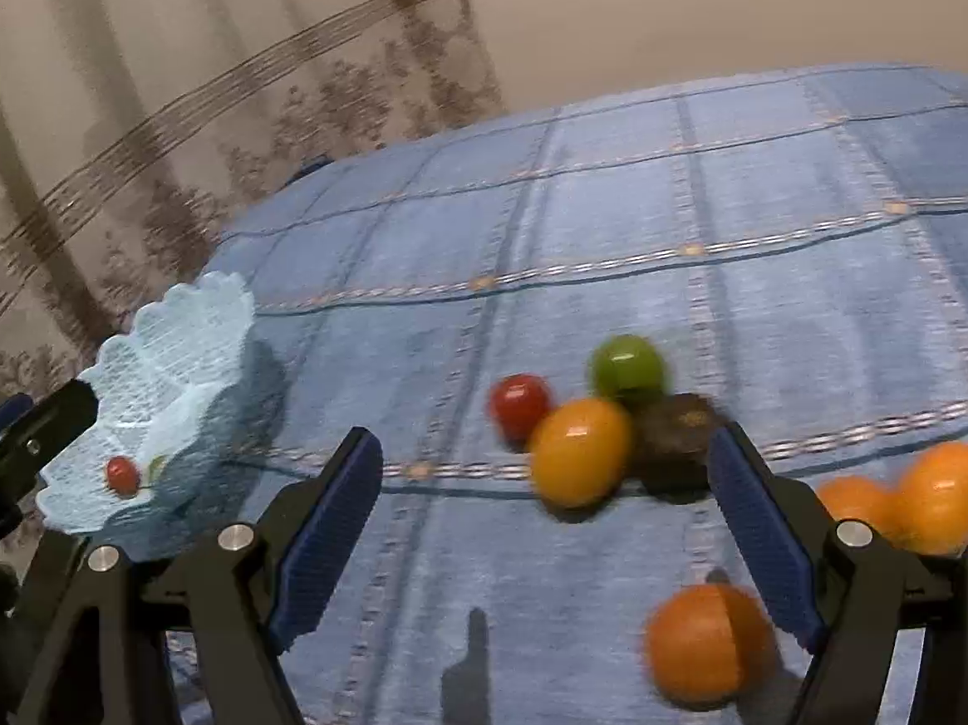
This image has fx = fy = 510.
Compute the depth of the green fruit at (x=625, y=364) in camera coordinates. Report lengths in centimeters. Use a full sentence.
The depth of the green fruit at (x=625, y=364) is 20.1 centimeters.
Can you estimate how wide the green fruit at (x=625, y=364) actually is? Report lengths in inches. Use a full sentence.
In reality, the green fruit at (x=625, y=364) is 1.2 inches wide.
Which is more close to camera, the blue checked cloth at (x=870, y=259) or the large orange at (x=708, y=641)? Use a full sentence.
Out of the blue checked cloth at (x=870, y=259) and the large orange at (x=708, y=641), closest to the camera is the large orange.
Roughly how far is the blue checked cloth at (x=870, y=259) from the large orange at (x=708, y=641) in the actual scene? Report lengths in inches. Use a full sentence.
A straight line from the blue checked cloth at (x=870, y=259) to the large orange at (x=708, y=641) would be 8.1 inches long.
